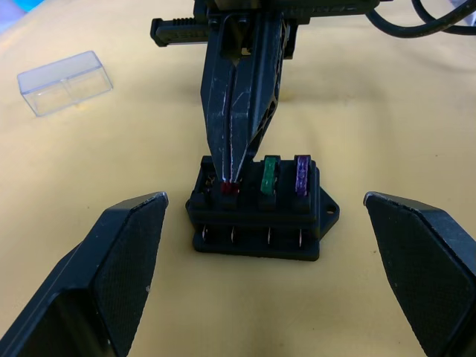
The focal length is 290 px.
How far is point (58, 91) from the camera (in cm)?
24.2
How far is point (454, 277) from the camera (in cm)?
6.2
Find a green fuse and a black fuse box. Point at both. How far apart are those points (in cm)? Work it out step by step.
Green fuse: pixel (270, 163), depth ≈ 13.0 cm
Black fuse box: pixel (243, 221), depth ≈ 13.5 cm
Gap in the image plane ≈ 2.9 cm
Depth gap = 13.5 − 13.0 = 0.5 cm
Distance = √(gap in the image plane² + depth gap²) = √(2.9² + 0.5²) = 2.9 cm
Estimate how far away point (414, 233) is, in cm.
7.5
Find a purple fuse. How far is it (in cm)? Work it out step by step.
Position in the image: (303, 160)
Opposite edges: (301, 196), (303, 155)
Size in the image = √((303 − 301)² + (196 − 155)²) = 41 px
Real size ≈ 1.8 cm
Distance from the camera = focal length × real size / size in the image = 290 × 1.8 / 41 = 12.7 cm
